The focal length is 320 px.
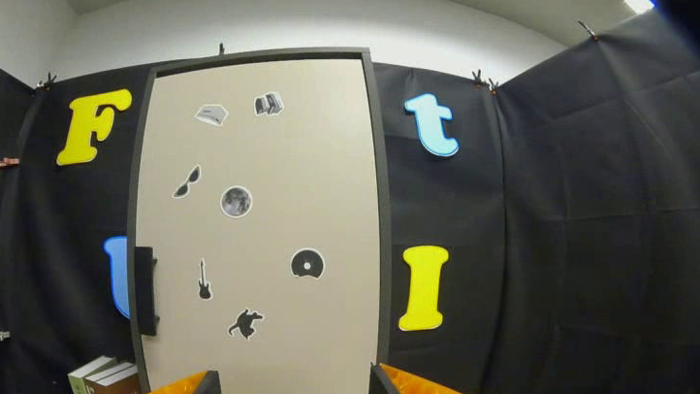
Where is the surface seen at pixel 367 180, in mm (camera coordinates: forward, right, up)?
(442, 26, 28)

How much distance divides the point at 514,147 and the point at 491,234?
0.367 m

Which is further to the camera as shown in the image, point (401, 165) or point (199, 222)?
point (401, 165)

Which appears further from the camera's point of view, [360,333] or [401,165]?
[401,165]

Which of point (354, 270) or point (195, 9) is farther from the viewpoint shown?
point (195, 9)

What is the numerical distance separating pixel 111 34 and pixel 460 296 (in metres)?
1.870

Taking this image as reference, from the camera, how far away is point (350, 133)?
452 millimetres

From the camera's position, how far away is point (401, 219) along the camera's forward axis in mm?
903

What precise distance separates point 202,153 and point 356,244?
0.270 meters

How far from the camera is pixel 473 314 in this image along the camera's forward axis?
0.936 meters

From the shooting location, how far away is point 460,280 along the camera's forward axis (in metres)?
0.933

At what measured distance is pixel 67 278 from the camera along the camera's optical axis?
642 millimetres

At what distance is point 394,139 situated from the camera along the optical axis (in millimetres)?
942

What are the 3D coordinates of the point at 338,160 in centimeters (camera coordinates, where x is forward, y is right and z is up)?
(44.3, -1.5, 5.9)

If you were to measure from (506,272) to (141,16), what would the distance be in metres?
1.969

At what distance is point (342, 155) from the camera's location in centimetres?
44.5

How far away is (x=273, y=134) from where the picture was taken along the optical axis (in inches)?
17.19

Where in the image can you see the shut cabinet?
[260,262]
